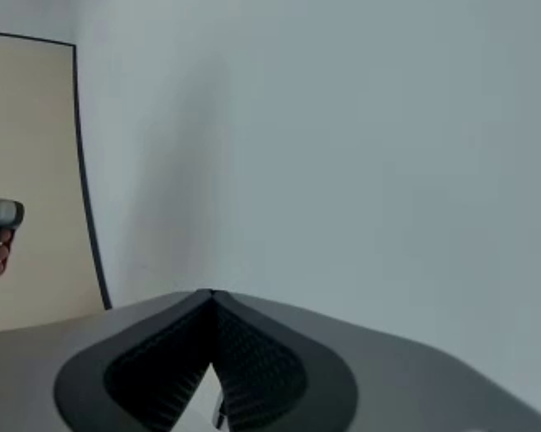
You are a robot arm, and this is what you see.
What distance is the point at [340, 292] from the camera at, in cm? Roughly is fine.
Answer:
33 centimetres
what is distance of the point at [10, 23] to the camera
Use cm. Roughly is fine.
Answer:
61 centimetres
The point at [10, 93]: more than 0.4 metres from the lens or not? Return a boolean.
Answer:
true
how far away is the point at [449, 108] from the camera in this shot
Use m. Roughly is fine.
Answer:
0.23 metres
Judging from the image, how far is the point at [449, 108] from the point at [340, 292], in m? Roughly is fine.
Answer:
0.25 metres
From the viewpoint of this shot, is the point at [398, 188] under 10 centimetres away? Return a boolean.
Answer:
false
